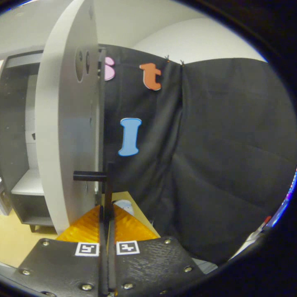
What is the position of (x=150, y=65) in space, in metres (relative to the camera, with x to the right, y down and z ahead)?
(0.073, -0.705, 0.846)

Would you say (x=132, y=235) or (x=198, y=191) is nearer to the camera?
(x=132, y=235)

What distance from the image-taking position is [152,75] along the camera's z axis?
0.88 m

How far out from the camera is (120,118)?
34.44 inches

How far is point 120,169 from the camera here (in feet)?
3.29

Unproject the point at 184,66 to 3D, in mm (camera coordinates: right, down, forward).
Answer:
(356, -740, 876)

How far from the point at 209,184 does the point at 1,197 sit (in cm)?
128.4

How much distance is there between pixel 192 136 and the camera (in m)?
0.95

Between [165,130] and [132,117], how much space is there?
0.28 m

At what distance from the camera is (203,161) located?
879 mm

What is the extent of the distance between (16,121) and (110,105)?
57.6 centimetres

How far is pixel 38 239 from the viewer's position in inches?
12.69

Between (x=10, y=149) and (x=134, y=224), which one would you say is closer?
(x=134, y=224)

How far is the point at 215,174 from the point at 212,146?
0.649 feet

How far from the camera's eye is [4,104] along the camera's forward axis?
24.1 cm

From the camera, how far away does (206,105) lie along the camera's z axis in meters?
0.82

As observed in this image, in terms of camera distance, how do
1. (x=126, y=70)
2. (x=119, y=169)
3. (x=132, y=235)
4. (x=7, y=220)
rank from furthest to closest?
(x=119, y=169) → (x=126, y=70) → (x=7, y=220) → (x=132, y=235)
